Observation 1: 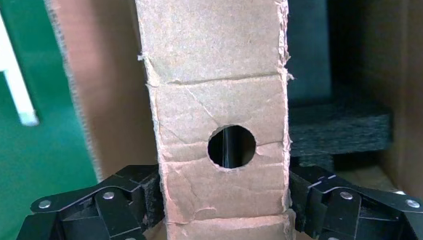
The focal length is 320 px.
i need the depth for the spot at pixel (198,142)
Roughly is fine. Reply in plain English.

Close to 5 inches.

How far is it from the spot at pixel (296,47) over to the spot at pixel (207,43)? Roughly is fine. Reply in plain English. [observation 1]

Just about 14 inches.

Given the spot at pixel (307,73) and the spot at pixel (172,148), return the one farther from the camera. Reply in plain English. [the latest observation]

Probably the spot at pixel (307,73).

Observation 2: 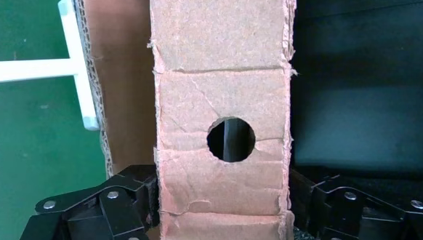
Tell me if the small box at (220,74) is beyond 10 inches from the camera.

No.

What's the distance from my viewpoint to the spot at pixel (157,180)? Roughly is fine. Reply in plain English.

I'd estimate 5 inches.

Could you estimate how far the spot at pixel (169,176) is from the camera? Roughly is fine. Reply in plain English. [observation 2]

Somewhere near 5 inches.

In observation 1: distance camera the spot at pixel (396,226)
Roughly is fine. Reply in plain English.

About 4 inches.

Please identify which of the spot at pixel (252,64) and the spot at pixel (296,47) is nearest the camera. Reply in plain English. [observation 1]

That would be the spot at pixel (252,64).

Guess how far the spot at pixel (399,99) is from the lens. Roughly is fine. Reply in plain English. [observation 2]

It's about 13 inches away.

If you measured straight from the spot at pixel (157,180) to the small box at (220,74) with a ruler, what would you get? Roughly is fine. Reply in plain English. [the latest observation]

Roughly 2 inches in a straight line.

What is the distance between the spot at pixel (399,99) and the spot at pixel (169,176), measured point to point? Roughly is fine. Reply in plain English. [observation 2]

That's roughly 12 inches.

